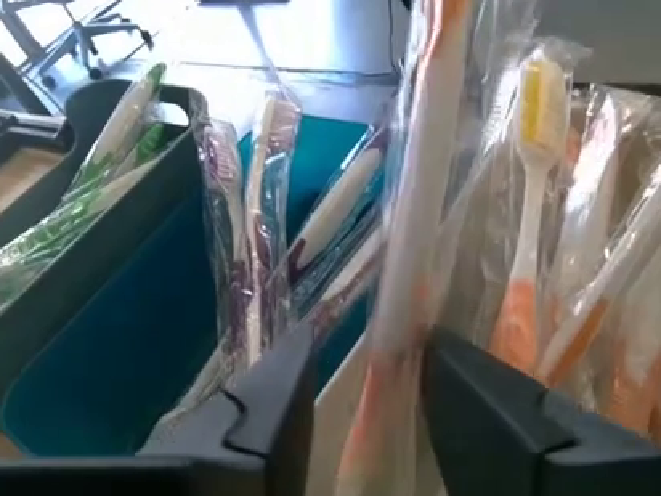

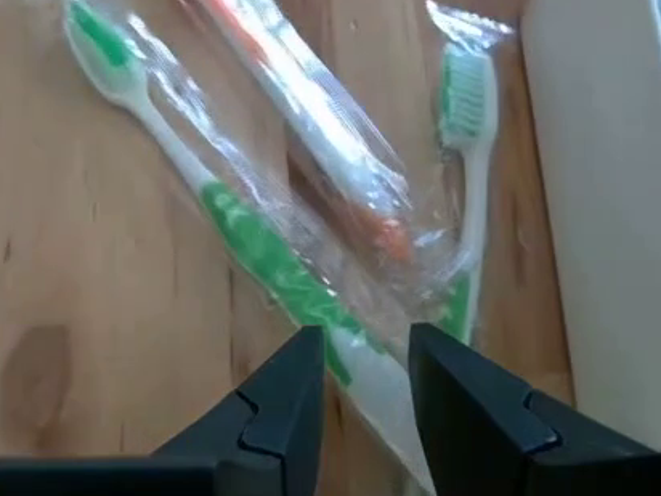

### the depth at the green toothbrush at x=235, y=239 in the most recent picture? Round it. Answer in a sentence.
Seen from the camera, the green toothbrush at x=235, y=239 in the most recent picture lies at a depth of 5 in.

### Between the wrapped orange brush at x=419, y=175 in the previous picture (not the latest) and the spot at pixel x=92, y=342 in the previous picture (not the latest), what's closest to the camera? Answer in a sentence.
Comparing how far the wrapped orange brush at x=419, y=175 in the previous picture (not the latest) and the spot at pixel x=92, y=342 in the previous picture (not the latest) are from the camera, the nearer is the wrapped orange brush at x=419, y=175 in the previous picture (not the latest).

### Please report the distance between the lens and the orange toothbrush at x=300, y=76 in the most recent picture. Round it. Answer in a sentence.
Along the camera's viewing axis, the orange toothbrush at x=300, y=76 in the most recent picture is 6 in out.

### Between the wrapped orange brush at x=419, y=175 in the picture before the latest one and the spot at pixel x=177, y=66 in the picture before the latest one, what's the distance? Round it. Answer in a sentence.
The distance from the wrapped orange brush at x=419, y=175 in the picture before the latest one to the spot at pixel x=177, y=66 in the picture before the latest one is 116 in.

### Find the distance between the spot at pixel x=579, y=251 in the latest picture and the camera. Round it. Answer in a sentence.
From where the picture was taken, the spot at pixel x=579, y=251 in the latest picture is about 5 in away.

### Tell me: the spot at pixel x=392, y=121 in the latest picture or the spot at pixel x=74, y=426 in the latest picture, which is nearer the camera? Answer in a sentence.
Depth-wise, of the spot at pixel x=392, y=121 in the latest picture and the spot at pixel x=74, y=426 in the latest picture, the nearer is the spot at pixel x=74, y=426 in the latest picture.

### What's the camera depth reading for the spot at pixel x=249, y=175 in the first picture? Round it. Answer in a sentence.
From where the picture was taken, the spot at pixel x=249, y=175 in the first picture is about 9 in away.

